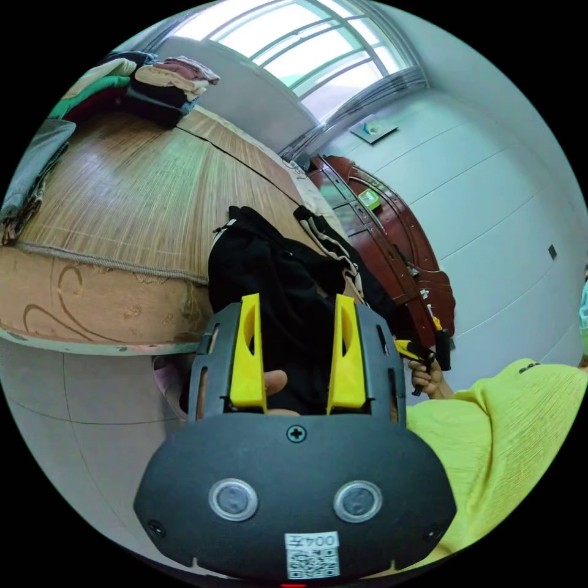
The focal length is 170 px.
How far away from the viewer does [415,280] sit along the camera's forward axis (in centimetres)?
111.6

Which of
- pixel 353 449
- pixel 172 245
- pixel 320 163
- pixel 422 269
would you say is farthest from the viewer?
pixel 320 163

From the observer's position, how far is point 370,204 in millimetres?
1379

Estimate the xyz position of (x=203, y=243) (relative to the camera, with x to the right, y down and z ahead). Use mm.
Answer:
(-186, -111, 301)

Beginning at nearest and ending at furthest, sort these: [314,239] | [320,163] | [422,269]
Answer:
1. [314,239]
2. [422,269]
3. [320,163]

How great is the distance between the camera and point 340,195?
4.908 feet

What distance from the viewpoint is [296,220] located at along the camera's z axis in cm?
78.6

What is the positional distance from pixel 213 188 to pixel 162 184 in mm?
162

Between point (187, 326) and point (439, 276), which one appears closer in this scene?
point (187, 326)

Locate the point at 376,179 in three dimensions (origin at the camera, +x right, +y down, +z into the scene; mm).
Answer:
(857, -1276, 1451)

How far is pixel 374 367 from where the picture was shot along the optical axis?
7.1 centimetres

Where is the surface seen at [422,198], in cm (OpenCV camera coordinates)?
(116.7, -93.5, 117.4)

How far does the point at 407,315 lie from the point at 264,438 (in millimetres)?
1232

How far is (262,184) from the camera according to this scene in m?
0.70

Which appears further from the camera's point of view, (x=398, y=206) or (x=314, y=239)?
(x=398, y=206)

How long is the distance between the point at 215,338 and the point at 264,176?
1.01 m

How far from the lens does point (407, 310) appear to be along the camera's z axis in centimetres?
101.6

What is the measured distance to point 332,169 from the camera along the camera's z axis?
1.67 m

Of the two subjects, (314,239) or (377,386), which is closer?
(377,386)

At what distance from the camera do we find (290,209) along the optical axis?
812 millimetres

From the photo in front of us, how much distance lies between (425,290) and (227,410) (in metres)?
1.41

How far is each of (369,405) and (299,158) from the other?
304.1 cm

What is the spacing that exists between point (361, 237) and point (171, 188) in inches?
51.87
